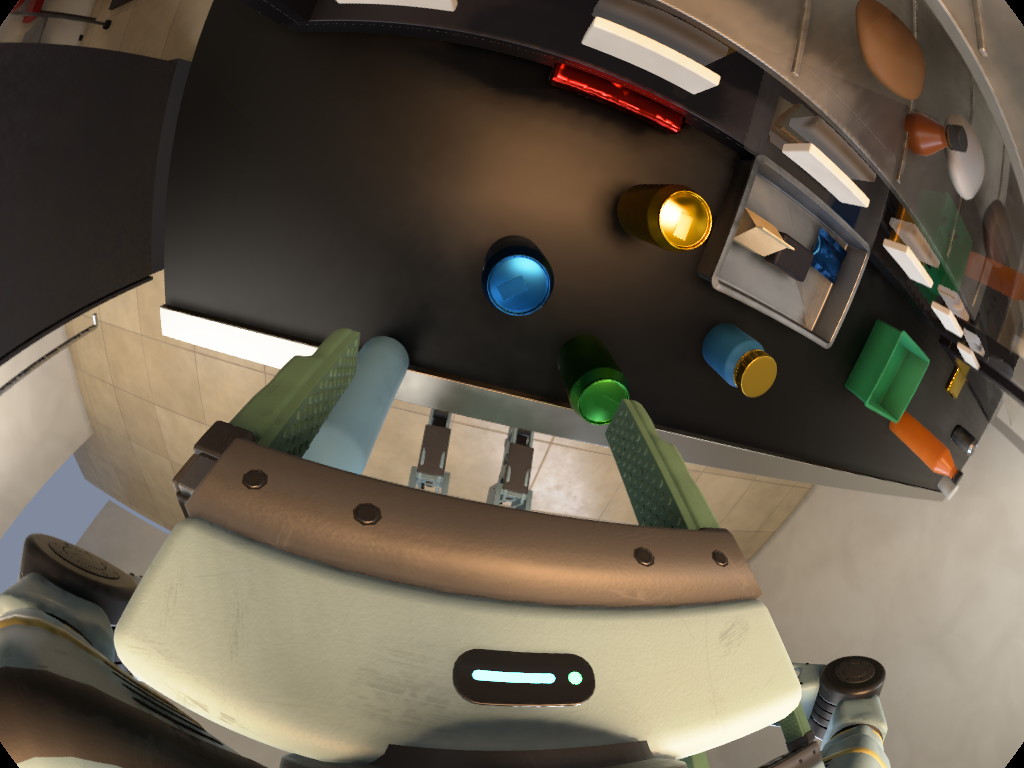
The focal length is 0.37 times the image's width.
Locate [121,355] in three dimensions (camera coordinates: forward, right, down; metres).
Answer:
(1.341, -2.276, -0.166)

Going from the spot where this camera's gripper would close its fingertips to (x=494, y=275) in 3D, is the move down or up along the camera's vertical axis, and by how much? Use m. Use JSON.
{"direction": "up", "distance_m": 0.094}

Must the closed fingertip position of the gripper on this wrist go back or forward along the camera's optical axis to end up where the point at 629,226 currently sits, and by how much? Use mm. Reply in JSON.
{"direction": "forward", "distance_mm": 209}

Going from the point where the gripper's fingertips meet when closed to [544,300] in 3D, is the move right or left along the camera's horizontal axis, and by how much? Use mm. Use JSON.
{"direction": "right", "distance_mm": 37}

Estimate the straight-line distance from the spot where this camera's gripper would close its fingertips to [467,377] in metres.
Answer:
0.343

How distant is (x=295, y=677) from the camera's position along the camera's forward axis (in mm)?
29

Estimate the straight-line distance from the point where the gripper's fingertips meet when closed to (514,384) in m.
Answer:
0.347

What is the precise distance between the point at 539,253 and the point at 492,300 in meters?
0.059

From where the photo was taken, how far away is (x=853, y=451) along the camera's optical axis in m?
0.619

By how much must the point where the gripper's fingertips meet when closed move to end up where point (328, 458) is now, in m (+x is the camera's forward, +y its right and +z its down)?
(0.117, -0.136, 0.058)

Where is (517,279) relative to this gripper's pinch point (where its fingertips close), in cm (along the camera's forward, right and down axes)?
(16.3, 1.4, -9.1)

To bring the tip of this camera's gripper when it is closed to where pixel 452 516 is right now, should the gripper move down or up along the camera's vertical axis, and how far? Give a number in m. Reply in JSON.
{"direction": "down", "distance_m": 0.021}

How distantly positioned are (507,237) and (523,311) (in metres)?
0.104

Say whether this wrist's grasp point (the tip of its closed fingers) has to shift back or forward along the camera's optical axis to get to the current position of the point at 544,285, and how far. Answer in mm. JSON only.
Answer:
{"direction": "forward", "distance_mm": 167}

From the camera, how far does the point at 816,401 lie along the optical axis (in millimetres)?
540

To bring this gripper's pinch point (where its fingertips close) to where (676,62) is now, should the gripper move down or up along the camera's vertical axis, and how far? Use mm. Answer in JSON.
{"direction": "up", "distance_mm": 225}

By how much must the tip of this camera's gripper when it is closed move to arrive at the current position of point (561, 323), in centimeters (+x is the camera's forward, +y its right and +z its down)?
(30.8, 7.0, -7.6)

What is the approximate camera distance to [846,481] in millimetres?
647

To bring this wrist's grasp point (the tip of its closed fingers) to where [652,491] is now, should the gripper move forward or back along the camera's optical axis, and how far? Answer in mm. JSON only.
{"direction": "back", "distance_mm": 37}

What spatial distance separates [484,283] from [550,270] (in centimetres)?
5.9
